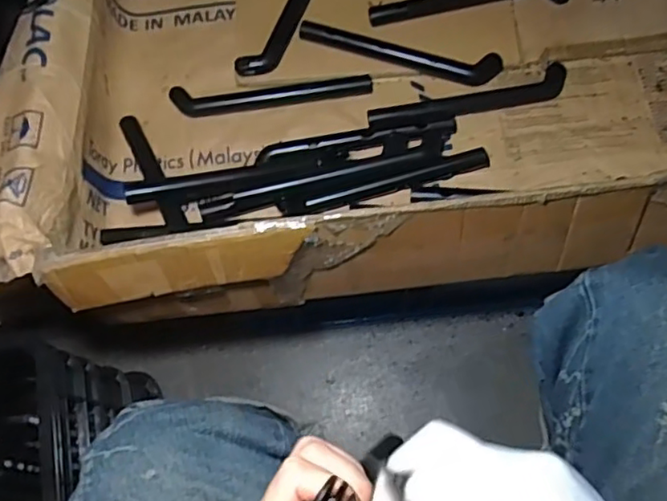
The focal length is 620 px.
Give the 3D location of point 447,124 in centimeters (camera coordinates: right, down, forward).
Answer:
(13.4, -14.8, 71.7)

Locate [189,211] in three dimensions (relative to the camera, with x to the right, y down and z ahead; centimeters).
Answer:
(-16.4, -4.4, 70.6)

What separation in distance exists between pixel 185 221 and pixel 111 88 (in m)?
0.190

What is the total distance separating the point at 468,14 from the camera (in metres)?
0.757

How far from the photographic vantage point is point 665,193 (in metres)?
0.580

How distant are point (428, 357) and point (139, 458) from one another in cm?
50.2

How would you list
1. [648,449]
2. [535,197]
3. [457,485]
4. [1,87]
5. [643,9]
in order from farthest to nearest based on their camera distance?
[643,9] > [1,87] > [535,197] > [648,449] > [457,485]

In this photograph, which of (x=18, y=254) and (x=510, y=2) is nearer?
(x=18, y=254)

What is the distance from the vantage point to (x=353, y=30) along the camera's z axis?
742 mm

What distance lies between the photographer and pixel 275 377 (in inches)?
34.58

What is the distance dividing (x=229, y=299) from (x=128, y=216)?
169mm

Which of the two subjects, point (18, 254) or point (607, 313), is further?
point (18, 254)

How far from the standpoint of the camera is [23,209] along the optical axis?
583 mm

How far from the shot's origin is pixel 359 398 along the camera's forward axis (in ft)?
2.812

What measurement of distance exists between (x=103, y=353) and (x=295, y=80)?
1.485 feet

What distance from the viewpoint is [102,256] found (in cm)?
55.7

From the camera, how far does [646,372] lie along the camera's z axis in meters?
0.439

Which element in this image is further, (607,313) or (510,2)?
(510,2)

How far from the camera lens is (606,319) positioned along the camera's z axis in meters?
0.469

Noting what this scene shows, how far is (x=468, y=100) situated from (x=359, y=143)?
145mm

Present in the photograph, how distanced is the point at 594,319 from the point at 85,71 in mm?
559

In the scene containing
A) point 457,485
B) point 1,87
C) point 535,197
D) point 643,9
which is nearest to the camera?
point 457,485

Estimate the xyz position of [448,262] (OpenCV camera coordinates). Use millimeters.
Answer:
(119, 13, 637)
